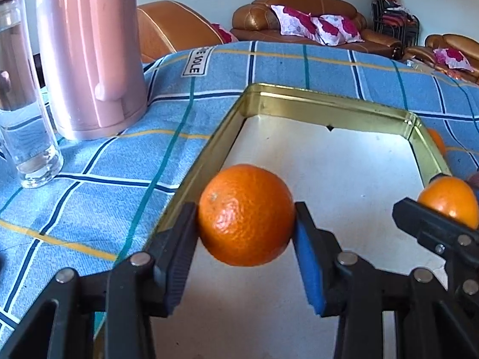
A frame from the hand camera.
With fingers that open to 0.06 meters, is the smaller glossy orange fruit at (246, 214) narrow enough for the gripper to close around it? yes
Quick one: is the gold tin tray at (262, 104) farther from the lens than the smaller glossy orange fruit at (246, 214), or closer? farther
Using the gold tin tray at (262, 104) as the anchor, which vertical direction in the image is the smaller glossy orange fruit at (246, 214)? Answer up or down. down
